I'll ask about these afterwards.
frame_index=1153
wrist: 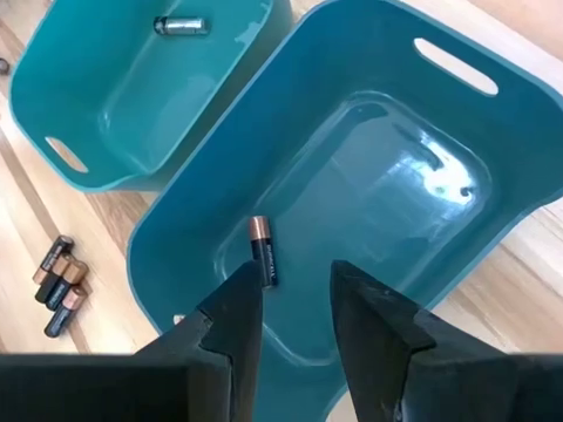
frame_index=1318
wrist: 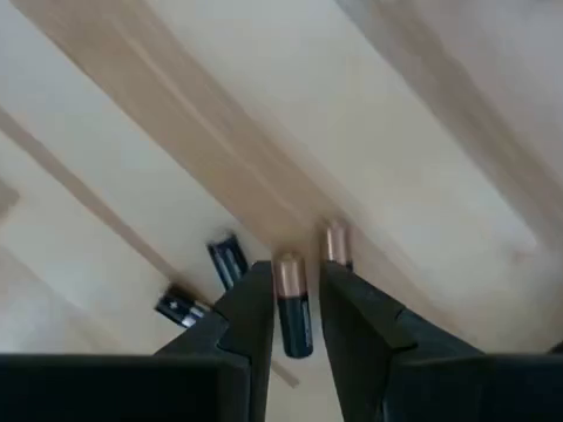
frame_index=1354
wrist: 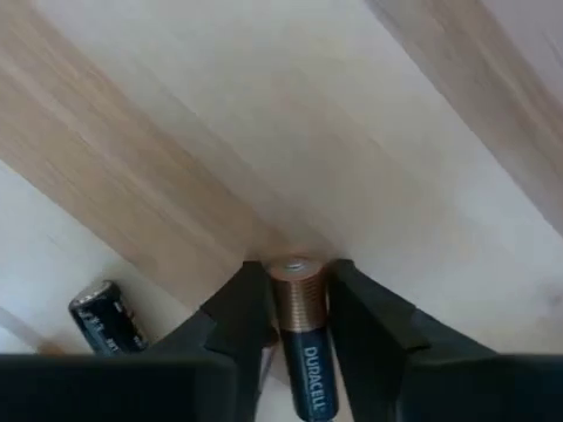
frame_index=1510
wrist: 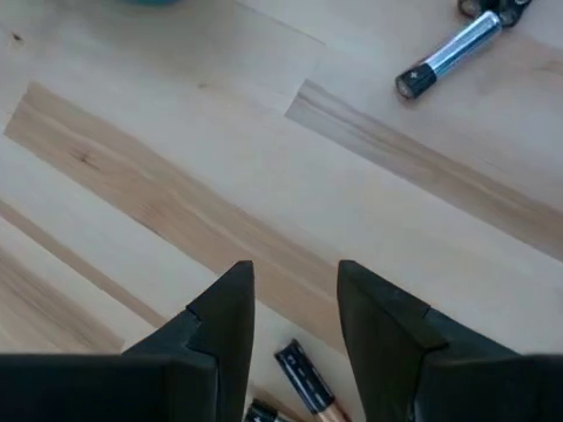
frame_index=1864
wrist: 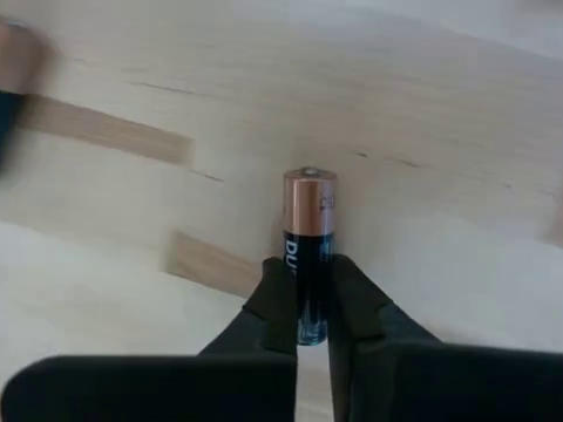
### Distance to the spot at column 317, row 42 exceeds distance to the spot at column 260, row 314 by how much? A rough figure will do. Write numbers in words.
two centimetres

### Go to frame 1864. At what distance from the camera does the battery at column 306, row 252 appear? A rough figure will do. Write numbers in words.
ten centimetres

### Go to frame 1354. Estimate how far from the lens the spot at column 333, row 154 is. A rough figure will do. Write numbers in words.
nine centimetres

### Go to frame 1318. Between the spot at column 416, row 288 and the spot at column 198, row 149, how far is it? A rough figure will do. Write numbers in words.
twelve centimetres

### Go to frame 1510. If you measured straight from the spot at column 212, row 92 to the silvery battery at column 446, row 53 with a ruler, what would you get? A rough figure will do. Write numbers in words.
twelve centimetres

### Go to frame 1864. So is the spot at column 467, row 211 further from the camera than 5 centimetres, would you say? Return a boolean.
true

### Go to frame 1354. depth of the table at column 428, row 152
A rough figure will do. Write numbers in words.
nine centimetres

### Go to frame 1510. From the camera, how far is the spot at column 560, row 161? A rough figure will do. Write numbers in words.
nineteen centimetres

